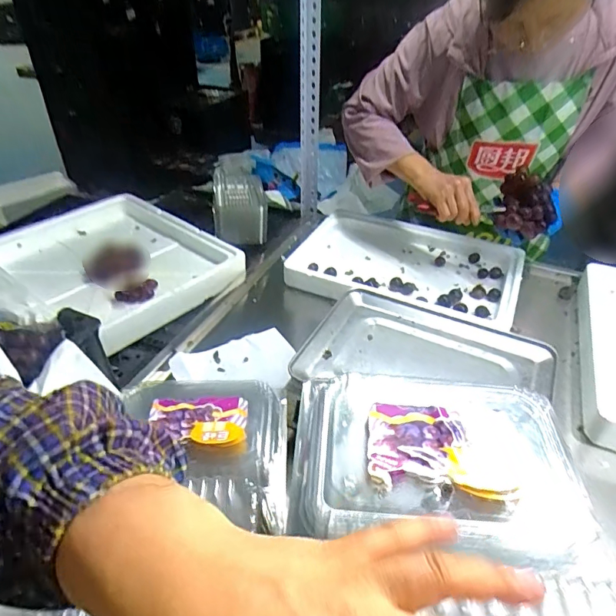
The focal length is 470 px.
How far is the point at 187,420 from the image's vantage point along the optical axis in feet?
1.709

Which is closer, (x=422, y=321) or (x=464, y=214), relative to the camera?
(x=422, y=321)

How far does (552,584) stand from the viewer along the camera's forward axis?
22.6 cm

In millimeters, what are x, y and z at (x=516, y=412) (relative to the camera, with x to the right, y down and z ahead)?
(162, 81, 360)

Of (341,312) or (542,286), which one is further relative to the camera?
(542,286)

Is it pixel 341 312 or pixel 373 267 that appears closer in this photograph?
pixel 341 312

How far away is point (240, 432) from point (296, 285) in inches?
18.35

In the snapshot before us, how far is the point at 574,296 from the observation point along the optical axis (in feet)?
3.111

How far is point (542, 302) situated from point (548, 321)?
0.217ft

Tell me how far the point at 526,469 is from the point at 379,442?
0.105 meters

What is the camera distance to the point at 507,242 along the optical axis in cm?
104.2

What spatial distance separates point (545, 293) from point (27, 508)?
3.299 feet

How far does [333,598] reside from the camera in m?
0.180

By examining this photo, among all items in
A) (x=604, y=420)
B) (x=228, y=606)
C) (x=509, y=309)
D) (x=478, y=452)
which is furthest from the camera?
(x=509, y=309)

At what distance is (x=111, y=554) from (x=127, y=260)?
0.911 meters

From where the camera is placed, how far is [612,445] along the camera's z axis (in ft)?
2.178

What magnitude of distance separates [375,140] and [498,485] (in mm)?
762

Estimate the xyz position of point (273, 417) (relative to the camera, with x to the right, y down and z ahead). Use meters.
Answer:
(-0.041, 0.129, 0.550)

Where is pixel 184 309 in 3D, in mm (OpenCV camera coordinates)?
(-233, 4, 879)

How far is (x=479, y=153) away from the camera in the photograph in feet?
3.048

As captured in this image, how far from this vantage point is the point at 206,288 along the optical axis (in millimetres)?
898

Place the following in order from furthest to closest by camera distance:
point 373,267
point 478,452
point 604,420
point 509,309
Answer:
point 373,267 → point 509,309 → point 604,420 → point 478,452

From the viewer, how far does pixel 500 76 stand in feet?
2.755
